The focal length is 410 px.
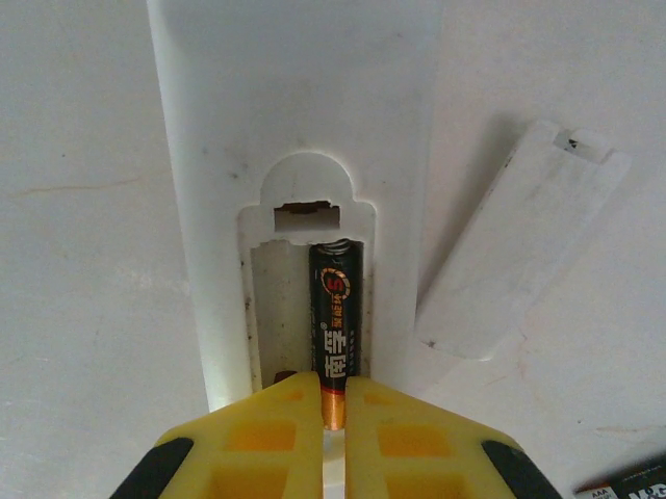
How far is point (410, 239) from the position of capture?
3.21 inches

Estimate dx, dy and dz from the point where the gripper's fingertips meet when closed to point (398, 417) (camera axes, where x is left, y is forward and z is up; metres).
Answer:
(-0.010, -0.023, 0.004)

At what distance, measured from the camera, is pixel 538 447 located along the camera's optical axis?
0.418 ft

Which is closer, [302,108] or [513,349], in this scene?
[302,108]

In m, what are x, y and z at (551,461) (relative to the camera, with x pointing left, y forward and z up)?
(-0.071, 0.130, -0.068)

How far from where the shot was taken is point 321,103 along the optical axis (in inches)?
2.69

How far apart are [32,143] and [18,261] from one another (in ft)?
0.096

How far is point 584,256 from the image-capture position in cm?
10.3

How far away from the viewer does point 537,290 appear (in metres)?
0.100

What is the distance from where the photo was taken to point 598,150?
0.084 metres

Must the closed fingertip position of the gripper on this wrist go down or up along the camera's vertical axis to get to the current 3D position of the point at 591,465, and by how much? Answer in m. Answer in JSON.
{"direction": "down", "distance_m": 0.037}

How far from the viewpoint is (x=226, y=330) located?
0.084 meters

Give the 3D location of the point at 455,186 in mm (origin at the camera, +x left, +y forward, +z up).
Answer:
(-29, 94, 15)

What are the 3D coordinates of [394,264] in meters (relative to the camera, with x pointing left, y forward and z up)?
(-0.013, 0.081, -0.003)

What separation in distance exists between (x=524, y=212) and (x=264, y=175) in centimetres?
5.8

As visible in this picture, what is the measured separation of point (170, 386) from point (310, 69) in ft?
0.298

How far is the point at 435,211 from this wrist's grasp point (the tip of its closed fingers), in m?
0.049

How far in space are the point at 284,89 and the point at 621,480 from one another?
6.18 inches

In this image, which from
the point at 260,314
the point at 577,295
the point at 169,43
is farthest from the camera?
the point at 577,295

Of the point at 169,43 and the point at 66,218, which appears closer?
the point at 169,43

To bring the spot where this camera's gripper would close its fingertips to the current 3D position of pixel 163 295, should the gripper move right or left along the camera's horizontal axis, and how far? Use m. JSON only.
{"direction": "left", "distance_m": 0.043}

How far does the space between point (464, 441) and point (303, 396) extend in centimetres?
3.0

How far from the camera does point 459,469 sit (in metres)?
0.057

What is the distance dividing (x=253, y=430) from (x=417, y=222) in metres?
0.049

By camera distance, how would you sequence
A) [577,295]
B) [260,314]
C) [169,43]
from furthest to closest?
[577,295], [260,314], [169,43]

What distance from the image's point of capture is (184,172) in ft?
0.240

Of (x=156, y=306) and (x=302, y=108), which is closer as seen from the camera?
(x=302, y=108)
